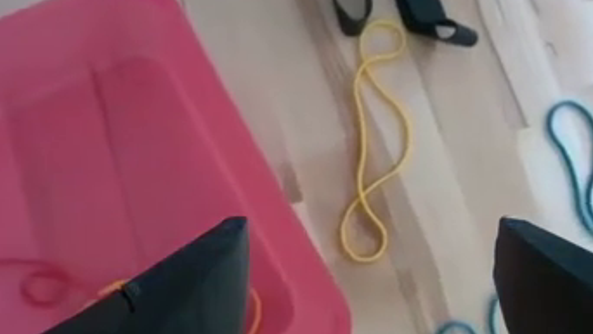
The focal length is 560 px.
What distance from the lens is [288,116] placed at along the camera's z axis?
31.1 cm

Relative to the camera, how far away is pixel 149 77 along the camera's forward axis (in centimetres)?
30.2

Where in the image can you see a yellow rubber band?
(370, 139)

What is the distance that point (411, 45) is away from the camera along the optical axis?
331 millimetres

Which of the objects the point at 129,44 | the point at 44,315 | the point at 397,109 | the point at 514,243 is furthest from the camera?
the point at 397,109

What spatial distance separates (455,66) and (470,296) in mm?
135

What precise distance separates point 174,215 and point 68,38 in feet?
0.328

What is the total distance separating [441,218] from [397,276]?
41 millimetres

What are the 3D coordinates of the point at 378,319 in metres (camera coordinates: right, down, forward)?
(0.044, 0.080, 0.298)

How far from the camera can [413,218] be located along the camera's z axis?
0.311 metres

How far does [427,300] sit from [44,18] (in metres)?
0.231

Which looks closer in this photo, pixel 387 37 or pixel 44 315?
pixel 44 315

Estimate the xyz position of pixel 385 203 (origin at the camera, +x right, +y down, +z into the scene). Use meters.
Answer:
(0.050, 0.020, 0.310)

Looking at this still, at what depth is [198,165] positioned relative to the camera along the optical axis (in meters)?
0.298

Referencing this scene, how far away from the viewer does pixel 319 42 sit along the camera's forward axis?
12.68 inches

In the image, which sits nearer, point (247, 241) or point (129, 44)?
point (247, 241)

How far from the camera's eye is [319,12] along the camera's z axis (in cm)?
32.6

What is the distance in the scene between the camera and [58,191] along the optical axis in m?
0.284
